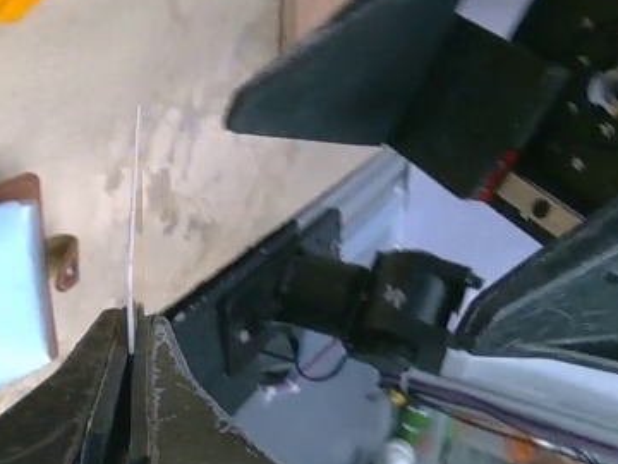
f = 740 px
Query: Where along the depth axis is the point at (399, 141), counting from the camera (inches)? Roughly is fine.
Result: 10 inches.
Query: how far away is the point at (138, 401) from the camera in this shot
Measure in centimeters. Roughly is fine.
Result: 9 centimeters.
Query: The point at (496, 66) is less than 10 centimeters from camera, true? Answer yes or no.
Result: No.
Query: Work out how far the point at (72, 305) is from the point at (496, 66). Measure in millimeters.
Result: 263 millimeters.
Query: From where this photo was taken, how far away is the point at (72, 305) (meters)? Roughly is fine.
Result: 0.40 meters.
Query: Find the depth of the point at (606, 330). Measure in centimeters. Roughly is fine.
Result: 19 centimeters.
